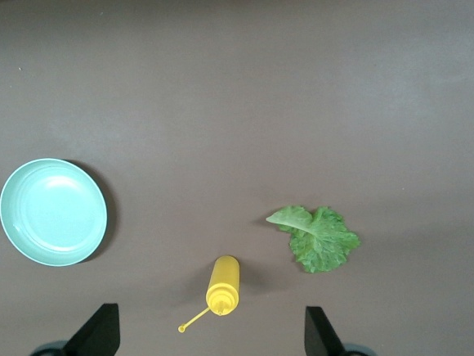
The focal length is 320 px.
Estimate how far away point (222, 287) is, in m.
0.453
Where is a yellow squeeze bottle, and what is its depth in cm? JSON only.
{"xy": [223, 286], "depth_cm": 45.4}
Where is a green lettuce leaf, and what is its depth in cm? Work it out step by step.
Position in the image: (321, 241)
Edge pixels: (295, 205), (339, 265)
Size in the image = √((339 - 295)² + (265 - 205)²) = 74 px
Actual size ≈ 13.7 cm
Distance = focal length · actual size / size in the image = 320 · 13.7 / 74 = 59.2 cm
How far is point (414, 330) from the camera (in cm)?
59.7
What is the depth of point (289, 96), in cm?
54.6
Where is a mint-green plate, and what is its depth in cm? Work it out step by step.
Position in the image: (52, 208)
Edge pixels: (0, 212), (106, 212)
Size in the image = 106 - 0 = 106 px
Actual size ≈ 19.7 cm
Distance = focal length · actual size / size in the image = 320 · 19.7 / 106 = 59.5 cm
